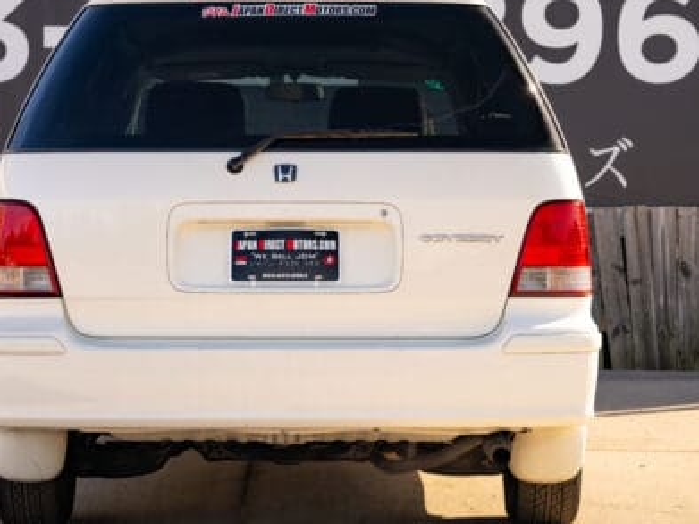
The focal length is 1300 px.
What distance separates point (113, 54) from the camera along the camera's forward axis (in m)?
4.11

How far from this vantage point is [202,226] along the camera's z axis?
3792 millimetres

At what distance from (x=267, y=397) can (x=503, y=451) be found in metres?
0.92

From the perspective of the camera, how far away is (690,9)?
31.6 ft

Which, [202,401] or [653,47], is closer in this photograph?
[202,401]

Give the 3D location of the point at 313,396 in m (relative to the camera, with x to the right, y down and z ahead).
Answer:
(-0.10, 0.39, 3.74)

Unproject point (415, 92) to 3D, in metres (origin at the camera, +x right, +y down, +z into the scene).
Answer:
(0.23, -0.58, 4.48)

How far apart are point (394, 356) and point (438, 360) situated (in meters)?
0.13

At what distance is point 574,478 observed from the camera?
4.48 meters

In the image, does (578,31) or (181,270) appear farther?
(578,31)

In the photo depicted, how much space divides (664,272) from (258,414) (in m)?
6.18

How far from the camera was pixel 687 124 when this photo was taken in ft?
31.5

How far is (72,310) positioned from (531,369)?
135 cm

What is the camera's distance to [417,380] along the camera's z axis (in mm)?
3757

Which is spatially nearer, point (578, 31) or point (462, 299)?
point (462, 299)

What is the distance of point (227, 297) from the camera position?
12.3ft

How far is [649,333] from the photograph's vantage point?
9419 millimetres

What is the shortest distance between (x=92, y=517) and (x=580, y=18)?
6194 mm

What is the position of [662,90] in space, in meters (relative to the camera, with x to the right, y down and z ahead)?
(2.28, -1.26, 9.62)

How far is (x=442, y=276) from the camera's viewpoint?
3.81 metres

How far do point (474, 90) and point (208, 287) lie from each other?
1.18m
